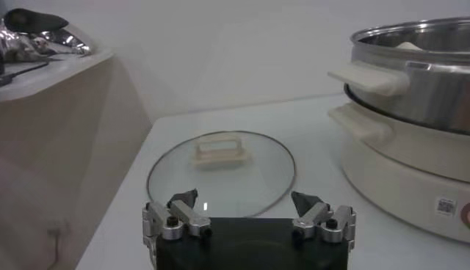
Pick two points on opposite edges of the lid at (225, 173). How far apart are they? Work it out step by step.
Physical size ≈ 28.1 cm
Endpoints: (149, 173), (294, 173)
Apparent size = 294 − 149 = 145 px
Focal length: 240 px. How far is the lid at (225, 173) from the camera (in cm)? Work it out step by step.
Depth = focal length × physical size / apparent size = 240 × 28.1 / 145 = 46.5 cm
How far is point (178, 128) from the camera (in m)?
0.641
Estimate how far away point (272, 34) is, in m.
0.636
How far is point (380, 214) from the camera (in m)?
0.340
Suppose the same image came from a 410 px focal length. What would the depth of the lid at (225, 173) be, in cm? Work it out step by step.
Depth = focal length × physical size / apparent size = 410 × 28.1 / 145 = 79.5 cm
